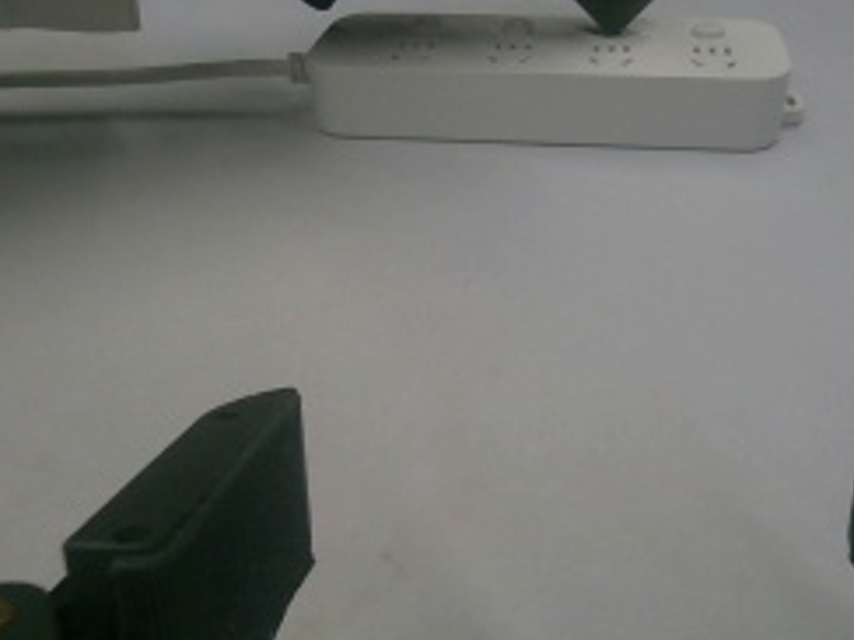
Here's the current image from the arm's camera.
The actual length of the power strip seen at (425,78) is close to 7.6 inches.
